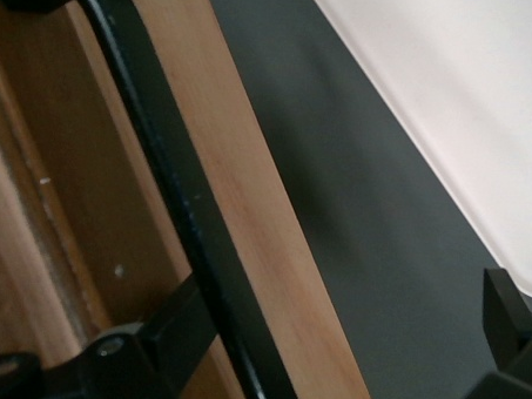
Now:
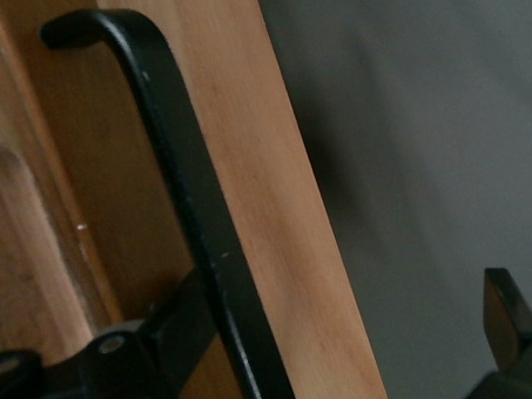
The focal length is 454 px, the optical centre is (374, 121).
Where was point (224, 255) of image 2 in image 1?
on the gripper
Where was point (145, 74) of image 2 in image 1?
on the gripper
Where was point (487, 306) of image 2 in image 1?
on the gripper
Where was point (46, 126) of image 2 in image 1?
moved
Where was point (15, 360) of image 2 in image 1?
on the gripper
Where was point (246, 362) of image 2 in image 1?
on the gripper
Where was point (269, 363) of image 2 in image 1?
on the gripper
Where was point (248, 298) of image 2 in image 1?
on the gripper
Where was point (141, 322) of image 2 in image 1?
on the gripper
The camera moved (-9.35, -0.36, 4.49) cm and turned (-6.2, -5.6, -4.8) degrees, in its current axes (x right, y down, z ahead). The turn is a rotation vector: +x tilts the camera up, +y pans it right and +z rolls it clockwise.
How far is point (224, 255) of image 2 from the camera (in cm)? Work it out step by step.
In image 1: it moves with the camera, so can't triangulate
Depth ~ 11.1 cm
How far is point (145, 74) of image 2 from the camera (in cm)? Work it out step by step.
In image 1: it moves with the camera, so can't triangulate
Depth ~ 10.5 cm
